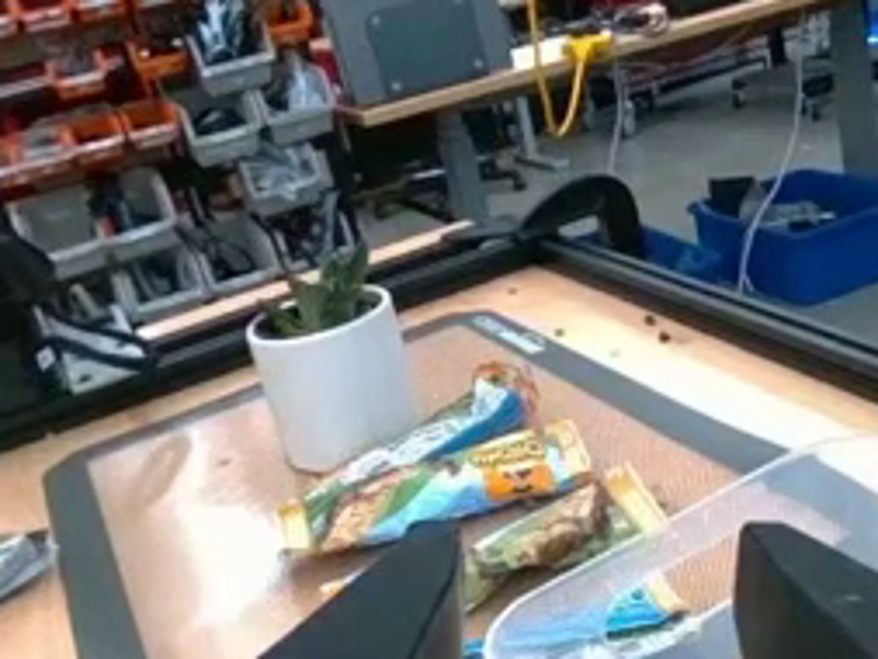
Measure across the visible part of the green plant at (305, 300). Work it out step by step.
Physical size ≈ 5.1 cm
Endpoints: (271, 312), (363, 281)
Size in the image = √((363 − 271)² + (312 − 281)²) = 97 px
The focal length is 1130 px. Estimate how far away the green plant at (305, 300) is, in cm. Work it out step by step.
Depth = focal length × physical size ÷ size in the image = 1130 × 5.1 ÷ 97 = 59.4 cm
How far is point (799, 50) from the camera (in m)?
4.700
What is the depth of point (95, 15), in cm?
209.7
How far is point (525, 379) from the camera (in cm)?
60.7
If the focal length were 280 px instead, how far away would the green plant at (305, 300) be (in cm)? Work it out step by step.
Depth = focal length × physical size ÷ size in the image = 280 × 5.1 ÷ 97 = 14.7 cm
